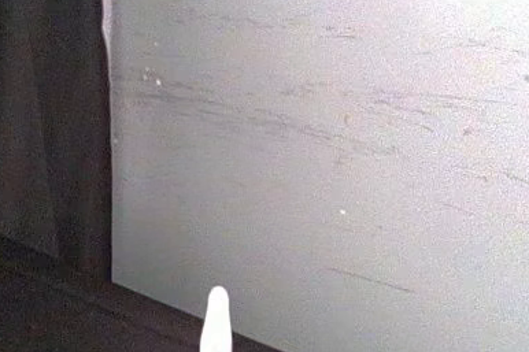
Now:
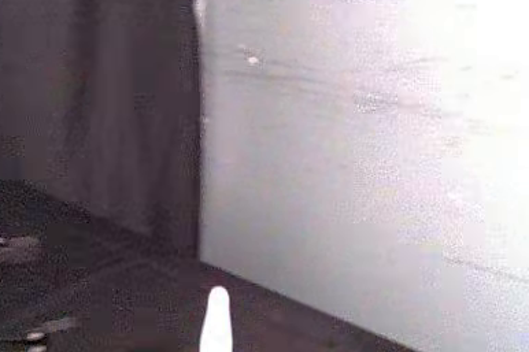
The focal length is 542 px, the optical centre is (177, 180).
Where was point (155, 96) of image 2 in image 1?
[63, 116]
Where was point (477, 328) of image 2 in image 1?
[366, 337]
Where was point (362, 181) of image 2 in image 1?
[260, 199]
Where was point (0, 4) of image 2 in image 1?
out of view
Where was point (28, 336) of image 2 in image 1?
out of view
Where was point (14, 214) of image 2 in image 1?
out of view
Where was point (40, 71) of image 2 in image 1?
out of view
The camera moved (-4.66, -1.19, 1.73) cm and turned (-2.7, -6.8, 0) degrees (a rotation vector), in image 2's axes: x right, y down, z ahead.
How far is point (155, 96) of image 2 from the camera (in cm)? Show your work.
Match in image 1: (63, 116)
Lens distortion: small
With the camera's turn undone = (63, 116) rotated by (2.7, 6.8, 0) degrees = (128, 91)
Parallax in x = 128 - 155 = -27 px
Pixels from centre = 128 - 177 = -49 px
Depth = (focal length · move right - pixels from centre · move ahead) / parallax = (542 · (-4.66) - (-49) · 1.73) / (-27) = (-2525.72 - (-84.77)) / (-27) = -2440.95 / (-27) = 90.4 cm
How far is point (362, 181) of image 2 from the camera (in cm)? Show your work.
Match in image 1: (260, 199)
Lens distortion: small
With the camera's turn undone = (260, 199) rotated by (2.7, 6.8, 0) degrees = (327, 174)
Parallax in x = 327 - 362 = -35 px
Pixels from centre = 327 - 177 = 150 px
Depth = (focal length · move right - pixels from centre · move ahead) / parallax = (542 · (-4.66) - 150 · 1.73) / (-35) = (-2525.72 - 259.5) / (-35) = -2785.22 / (-35) = 79.6 cm
